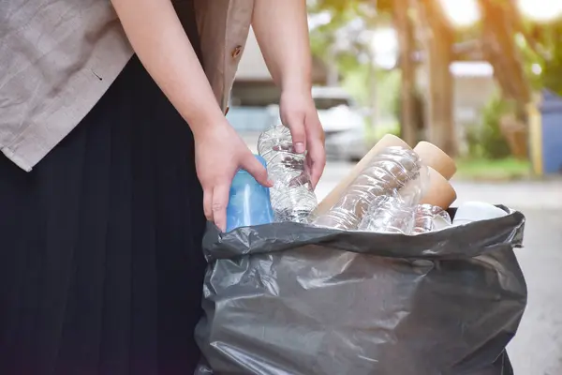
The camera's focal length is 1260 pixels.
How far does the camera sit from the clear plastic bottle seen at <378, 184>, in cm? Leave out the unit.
183.9
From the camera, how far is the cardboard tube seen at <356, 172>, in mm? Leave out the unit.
1915
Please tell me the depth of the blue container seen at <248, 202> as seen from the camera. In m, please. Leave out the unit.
1.746
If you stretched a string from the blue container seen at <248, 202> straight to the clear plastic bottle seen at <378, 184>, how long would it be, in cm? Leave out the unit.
21.0
